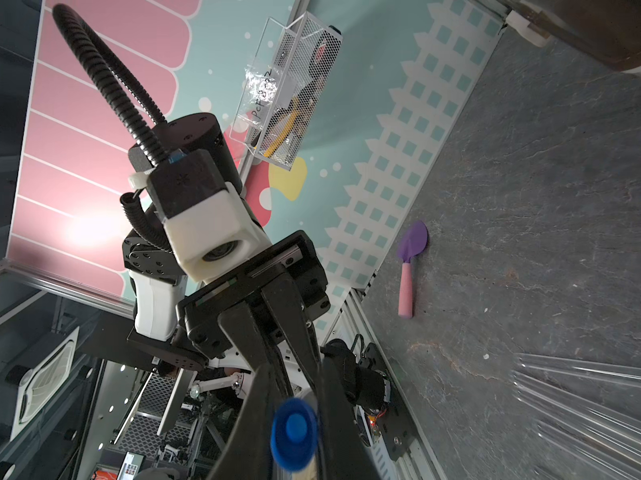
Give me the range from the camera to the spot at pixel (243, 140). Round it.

I'd estimate 61 centimeters.

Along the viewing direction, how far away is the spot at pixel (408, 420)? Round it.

Roughly 47 centimeters from the viewpoint.

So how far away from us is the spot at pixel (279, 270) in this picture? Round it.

17 centimeters or so.

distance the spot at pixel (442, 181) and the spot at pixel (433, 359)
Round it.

approx 34 centimeters

